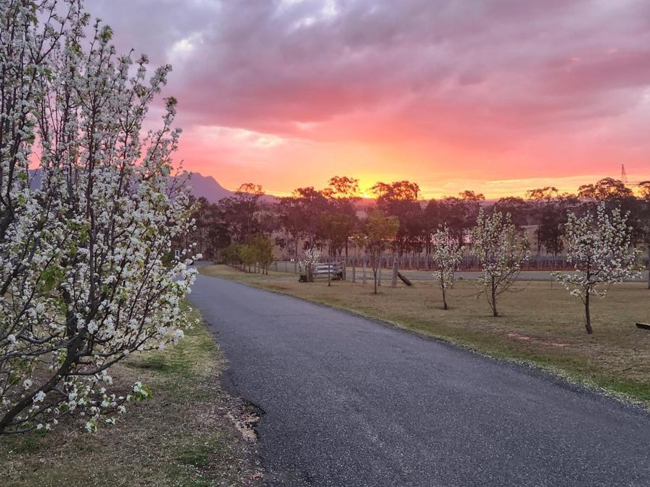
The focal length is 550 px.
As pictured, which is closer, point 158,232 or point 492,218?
point 158,232

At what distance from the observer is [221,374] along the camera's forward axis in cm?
1373

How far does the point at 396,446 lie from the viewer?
9.04 m

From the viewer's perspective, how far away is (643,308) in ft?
95.6

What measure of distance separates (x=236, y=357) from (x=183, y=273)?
33.0 feet

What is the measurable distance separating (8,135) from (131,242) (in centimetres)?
161

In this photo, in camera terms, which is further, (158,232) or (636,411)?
(636,411)

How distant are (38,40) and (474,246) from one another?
27.6 m

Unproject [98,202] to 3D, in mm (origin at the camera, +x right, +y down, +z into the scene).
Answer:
(-2476, -448, 5747)

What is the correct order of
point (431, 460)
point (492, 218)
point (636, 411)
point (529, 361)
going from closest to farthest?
point (431, 460) → point (636, 411) → point (529, 361) → point (492, 218)

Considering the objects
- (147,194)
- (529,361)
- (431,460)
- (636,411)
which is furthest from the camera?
(529,361)

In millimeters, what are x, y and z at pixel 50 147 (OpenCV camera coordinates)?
(-3050, -1061, 5785)

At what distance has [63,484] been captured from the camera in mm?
7469

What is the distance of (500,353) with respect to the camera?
16610 millimetres

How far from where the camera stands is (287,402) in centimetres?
1132

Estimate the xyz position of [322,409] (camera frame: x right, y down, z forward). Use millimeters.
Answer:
(-94, 3230, 10894)

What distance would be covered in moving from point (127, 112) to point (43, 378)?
8564 mm

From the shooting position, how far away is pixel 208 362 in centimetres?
1513

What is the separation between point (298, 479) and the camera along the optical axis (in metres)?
7.77

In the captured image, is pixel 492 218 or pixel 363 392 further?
pixel 492 218

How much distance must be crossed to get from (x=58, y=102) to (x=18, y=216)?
4.90 ft

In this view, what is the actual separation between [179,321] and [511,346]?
1369 centimetres

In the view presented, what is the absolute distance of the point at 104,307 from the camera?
18.5ft
